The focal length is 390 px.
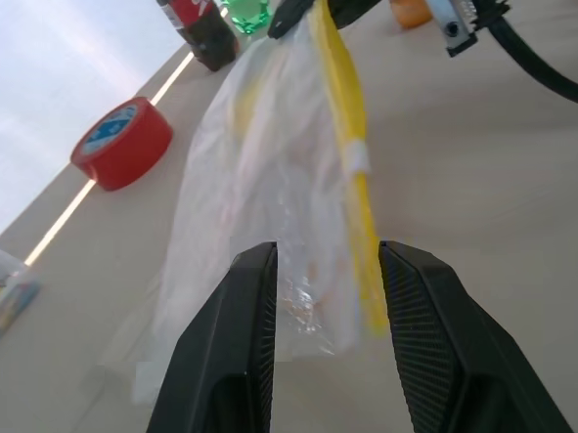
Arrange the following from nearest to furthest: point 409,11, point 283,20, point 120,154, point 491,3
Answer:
point 491,3
point 283,20
point 409,11
point 120,154

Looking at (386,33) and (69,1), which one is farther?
(69,1)

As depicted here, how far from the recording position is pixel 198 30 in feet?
1.61

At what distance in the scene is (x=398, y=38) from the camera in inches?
13.39

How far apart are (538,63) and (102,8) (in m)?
0.81

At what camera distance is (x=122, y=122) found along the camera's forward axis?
448 millimetres

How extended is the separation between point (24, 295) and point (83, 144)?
0.613ft

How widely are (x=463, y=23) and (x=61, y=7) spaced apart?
77.9 centimetres

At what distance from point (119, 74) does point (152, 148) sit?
0.46 meters

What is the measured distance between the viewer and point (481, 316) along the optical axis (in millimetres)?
66

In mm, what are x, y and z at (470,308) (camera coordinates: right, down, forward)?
(32, 16, 67)

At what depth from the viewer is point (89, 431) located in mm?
218

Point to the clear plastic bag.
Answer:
(274,183)

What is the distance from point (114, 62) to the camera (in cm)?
79.1

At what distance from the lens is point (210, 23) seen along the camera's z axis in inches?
19.42

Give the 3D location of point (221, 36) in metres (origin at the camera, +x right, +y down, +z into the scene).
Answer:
(-0.088, -0.234, 0.507)

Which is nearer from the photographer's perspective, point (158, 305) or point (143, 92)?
point (158, 305)

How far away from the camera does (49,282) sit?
37.3 centimetres
